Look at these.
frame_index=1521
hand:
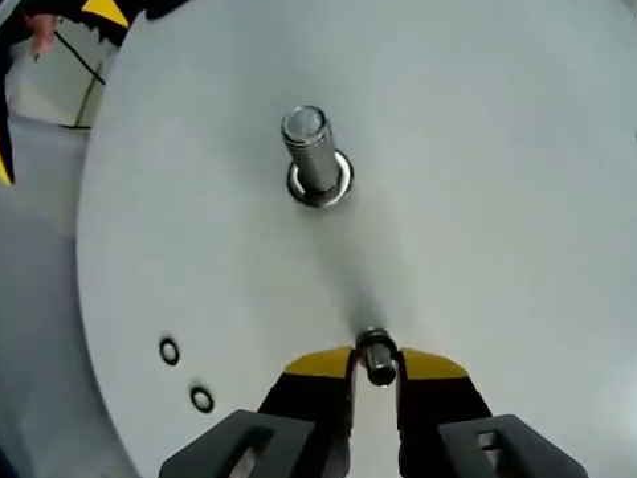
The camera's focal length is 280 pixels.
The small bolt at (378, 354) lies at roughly 120 mm from the camera.
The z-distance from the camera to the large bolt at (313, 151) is 105 mm.
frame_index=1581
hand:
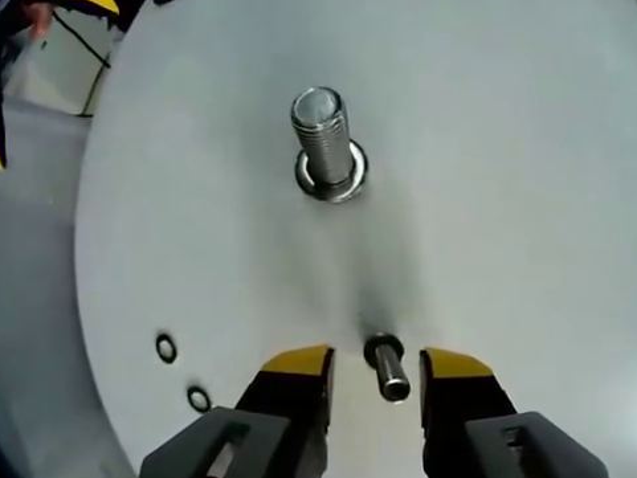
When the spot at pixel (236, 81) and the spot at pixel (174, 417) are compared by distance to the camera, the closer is the spot at pixel (174, 417).
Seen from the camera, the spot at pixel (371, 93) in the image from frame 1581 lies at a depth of 154 mm.
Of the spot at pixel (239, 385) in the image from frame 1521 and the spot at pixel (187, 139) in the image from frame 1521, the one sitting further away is the spot at pixel (187, 139) in the image from frame 1521.
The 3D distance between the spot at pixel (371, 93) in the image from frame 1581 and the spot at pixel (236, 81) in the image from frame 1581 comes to 98 mm.
